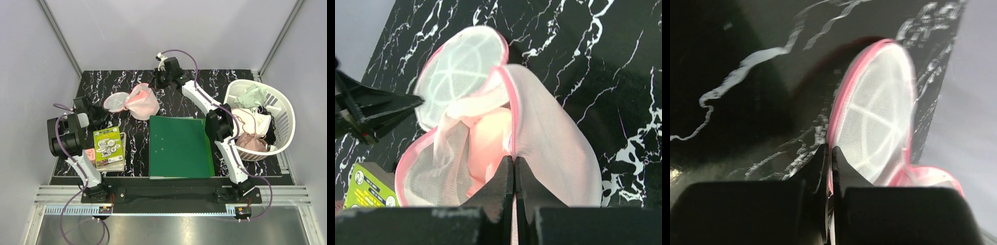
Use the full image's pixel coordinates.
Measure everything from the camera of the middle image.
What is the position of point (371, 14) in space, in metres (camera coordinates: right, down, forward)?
(-0.246, -0.210, 0.518)

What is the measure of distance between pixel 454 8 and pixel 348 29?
240mm

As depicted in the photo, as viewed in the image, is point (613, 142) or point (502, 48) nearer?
point (613, 142)

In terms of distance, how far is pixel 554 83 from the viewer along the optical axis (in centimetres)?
29.3

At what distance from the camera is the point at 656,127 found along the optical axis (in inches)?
8.98

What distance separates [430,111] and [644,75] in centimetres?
26.8

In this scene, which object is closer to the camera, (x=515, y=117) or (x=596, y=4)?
(x=515, y=117)

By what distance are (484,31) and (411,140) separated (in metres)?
0.212

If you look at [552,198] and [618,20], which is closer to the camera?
[552,198]

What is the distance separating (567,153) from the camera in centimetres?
17.4

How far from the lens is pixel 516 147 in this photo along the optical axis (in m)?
0.141

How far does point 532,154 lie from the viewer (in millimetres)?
150

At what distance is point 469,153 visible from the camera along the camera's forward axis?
0.194 m

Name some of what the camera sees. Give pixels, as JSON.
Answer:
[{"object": "bra", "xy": [483, 140]}]

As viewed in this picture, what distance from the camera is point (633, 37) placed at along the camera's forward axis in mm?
249

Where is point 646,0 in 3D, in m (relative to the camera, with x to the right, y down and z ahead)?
(0.148, -0.122, 0.246)

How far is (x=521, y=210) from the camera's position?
2.88 inches

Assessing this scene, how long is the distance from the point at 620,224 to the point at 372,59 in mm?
581
